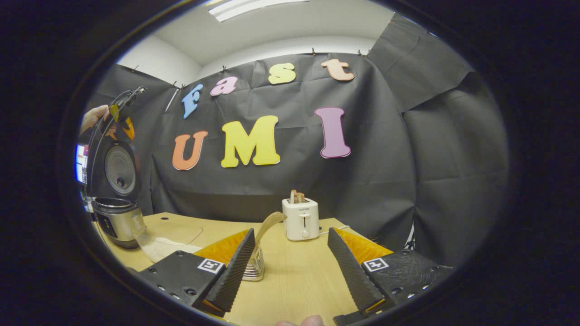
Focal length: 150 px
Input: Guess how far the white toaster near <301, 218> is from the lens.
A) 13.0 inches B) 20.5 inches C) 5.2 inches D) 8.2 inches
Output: B
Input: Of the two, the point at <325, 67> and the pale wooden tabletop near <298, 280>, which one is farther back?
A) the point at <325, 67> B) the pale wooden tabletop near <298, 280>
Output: A
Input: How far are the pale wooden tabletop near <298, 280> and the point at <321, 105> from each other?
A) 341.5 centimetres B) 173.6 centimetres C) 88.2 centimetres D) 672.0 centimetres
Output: C
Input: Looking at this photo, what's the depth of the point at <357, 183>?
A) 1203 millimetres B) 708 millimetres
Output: B
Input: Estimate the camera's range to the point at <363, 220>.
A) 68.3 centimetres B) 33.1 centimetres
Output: A
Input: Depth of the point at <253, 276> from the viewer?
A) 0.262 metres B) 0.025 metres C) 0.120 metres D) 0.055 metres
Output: A
